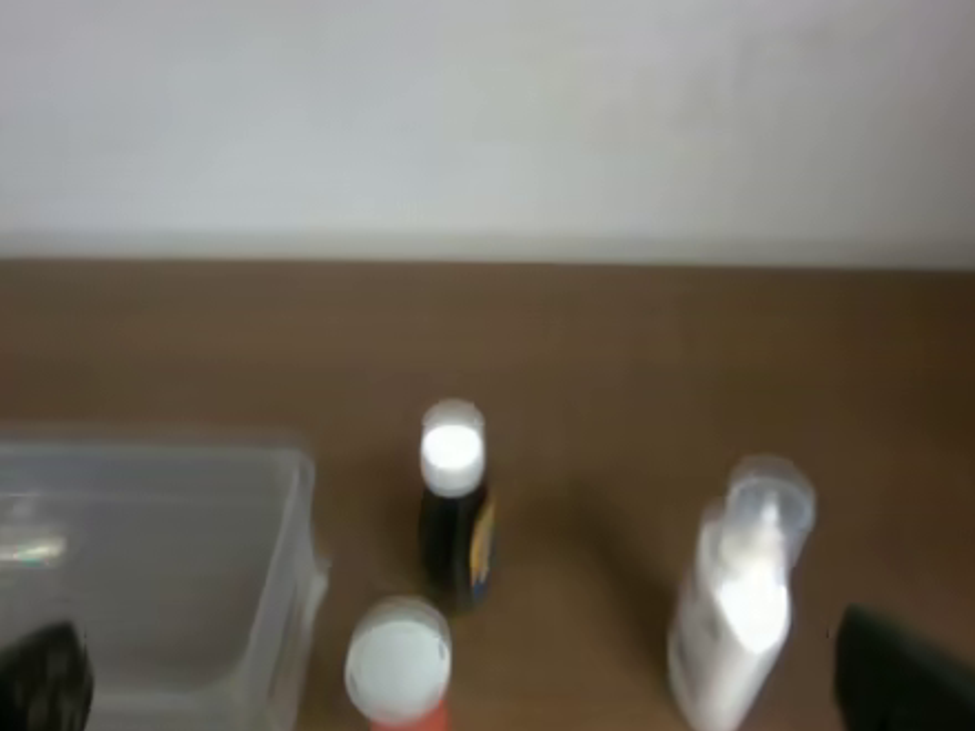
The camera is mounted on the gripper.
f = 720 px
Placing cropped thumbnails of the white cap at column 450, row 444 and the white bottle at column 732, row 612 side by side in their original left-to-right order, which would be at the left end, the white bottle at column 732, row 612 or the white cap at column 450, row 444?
The white cap

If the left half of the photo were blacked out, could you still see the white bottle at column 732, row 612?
Yes

